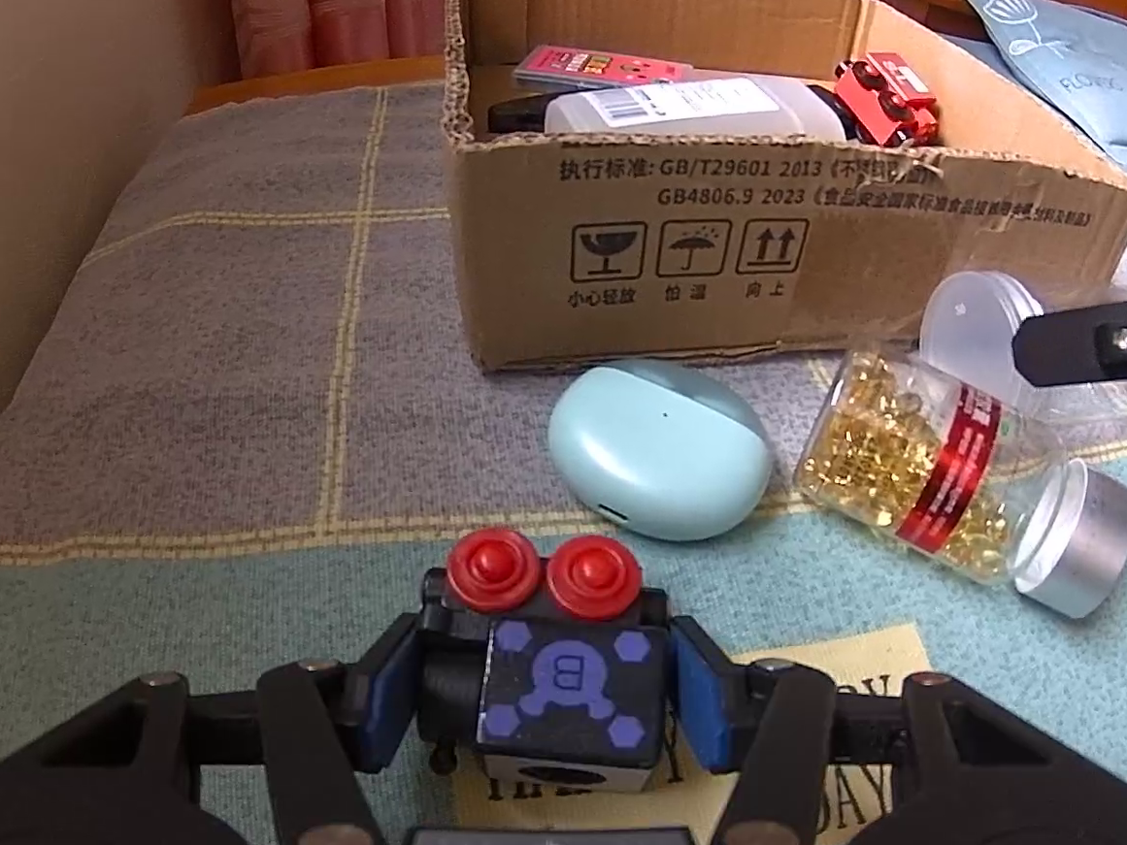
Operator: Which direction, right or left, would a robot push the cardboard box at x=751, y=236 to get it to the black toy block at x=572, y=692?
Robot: left
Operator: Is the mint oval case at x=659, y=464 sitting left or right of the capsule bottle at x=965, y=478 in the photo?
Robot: left
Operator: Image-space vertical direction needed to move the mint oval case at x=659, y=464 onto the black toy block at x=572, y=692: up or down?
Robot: down
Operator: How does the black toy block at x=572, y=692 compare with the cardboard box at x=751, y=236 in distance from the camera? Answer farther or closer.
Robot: closer
